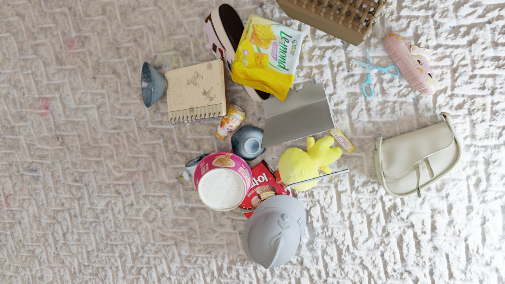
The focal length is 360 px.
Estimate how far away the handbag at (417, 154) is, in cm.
96.8
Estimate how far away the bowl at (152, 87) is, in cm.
110.0
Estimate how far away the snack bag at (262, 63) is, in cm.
94.8
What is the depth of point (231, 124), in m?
1.052
